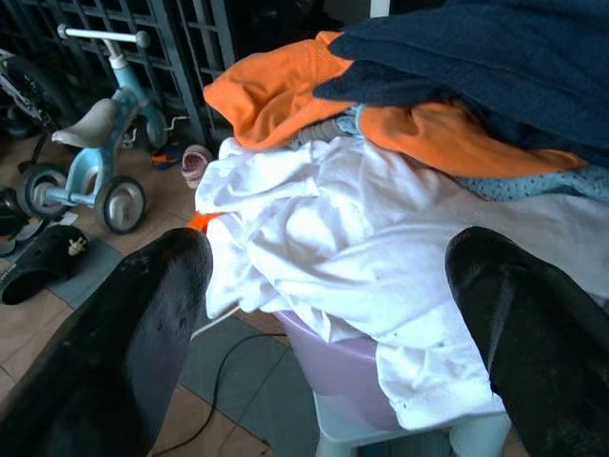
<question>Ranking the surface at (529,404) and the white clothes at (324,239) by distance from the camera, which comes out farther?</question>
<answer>the white clothes at (324,239)</answer>
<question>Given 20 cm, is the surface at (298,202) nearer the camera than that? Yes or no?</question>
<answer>no</answer>
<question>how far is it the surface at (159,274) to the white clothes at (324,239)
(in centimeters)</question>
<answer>17.0 cm</answer>
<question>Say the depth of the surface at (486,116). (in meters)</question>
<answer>0.261 m</answer>
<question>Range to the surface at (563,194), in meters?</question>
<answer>0.230 m</answer>
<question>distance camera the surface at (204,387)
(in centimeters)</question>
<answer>87.2 cm</answer>
